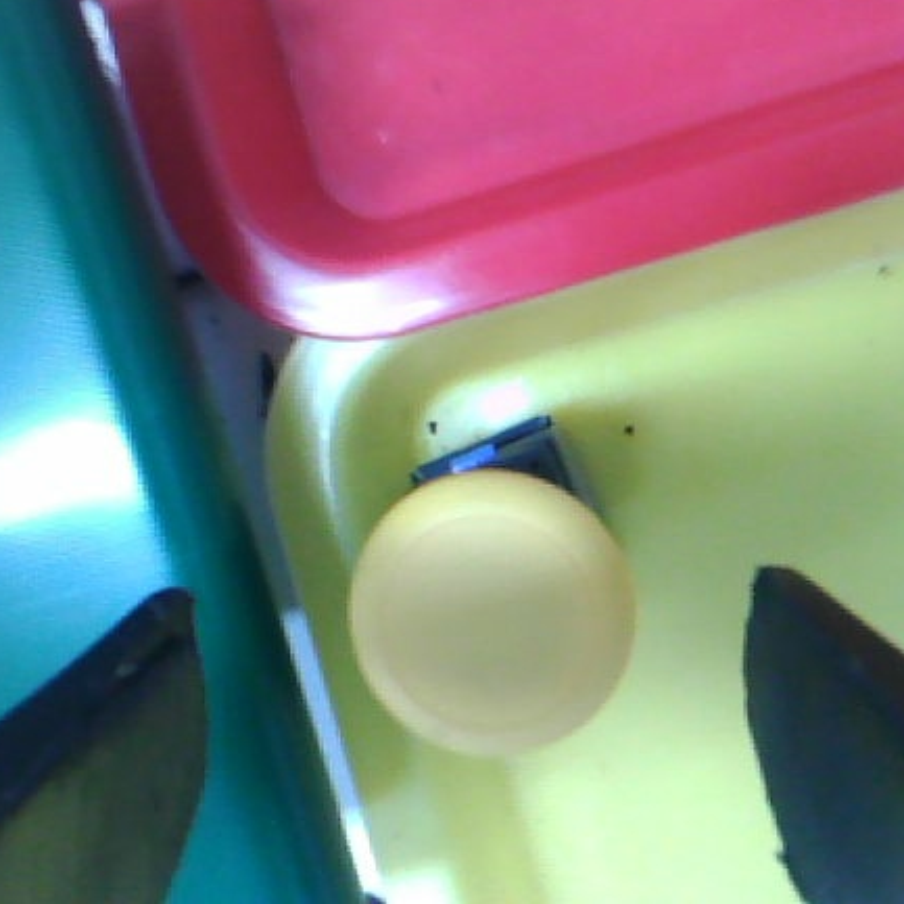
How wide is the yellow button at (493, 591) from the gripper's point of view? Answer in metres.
0.038 metres
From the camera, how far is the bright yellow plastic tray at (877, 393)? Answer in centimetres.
20.3 centimetres
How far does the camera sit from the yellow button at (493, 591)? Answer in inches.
5.4 inches
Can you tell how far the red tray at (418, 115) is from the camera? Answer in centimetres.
20.8 centimetres
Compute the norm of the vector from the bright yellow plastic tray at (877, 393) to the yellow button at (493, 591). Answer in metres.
0.105 metres
